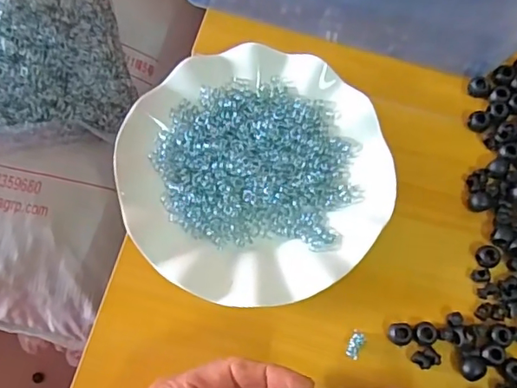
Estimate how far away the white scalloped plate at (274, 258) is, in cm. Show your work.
Edges: (113, 178), (397, 178)
Real span: about 20.1 cm
Span in the image = 397 - 113 = 284 px
Focal length: about 530 px
Distance = focal length * real span / span in the image = 530 * 20.1 / 284 = 37.5 cm
